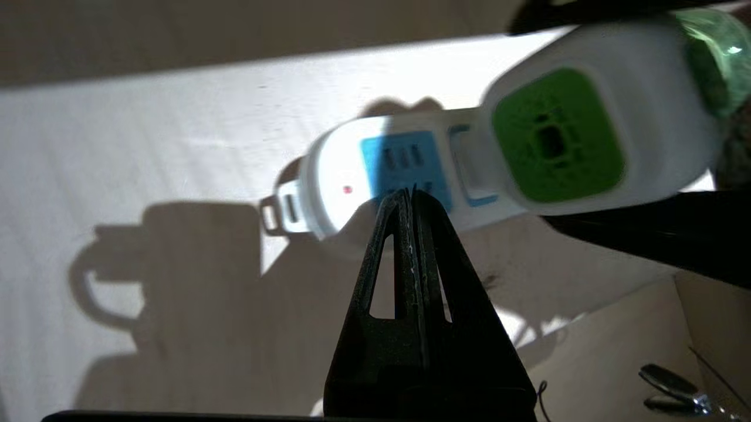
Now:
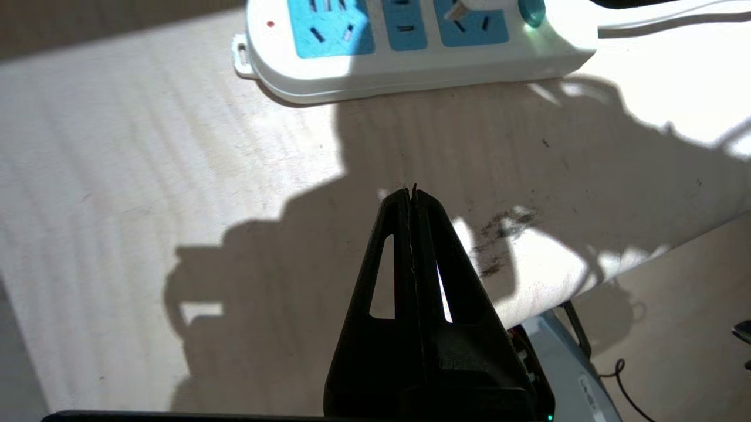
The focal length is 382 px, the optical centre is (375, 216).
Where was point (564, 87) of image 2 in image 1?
hidden
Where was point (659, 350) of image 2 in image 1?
[577, 378]
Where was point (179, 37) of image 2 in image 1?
[190, 84]
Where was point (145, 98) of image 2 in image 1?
[150, 140]
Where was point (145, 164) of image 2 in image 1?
[144, 207]
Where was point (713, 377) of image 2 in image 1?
[618, 405]
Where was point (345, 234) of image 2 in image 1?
[330, 286]
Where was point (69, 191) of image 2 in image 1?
[62, 229]
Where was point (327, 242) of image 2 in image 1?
[312, 294]
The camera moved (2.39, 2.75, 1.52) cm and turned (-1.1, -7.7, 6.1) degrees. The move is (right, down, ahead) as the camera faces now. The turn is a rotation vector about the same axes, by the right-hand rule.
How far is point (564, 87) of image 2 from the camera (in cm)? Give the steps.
Match in image 1: hidden, so can't triangulate
Depth ≈ 25.4 cm
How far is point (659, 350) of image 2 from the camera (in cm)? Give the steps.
Match in image 1: (577, 378)
Lens distortion: small
With the camera's turn undone = (577, 378) rotated by (1.1, 7.7, -6.1) degrees = (664, 356)
Shift in y = 356 - 350 = 6 px, too small to triangulate
Depth ≈ 115.3 cm
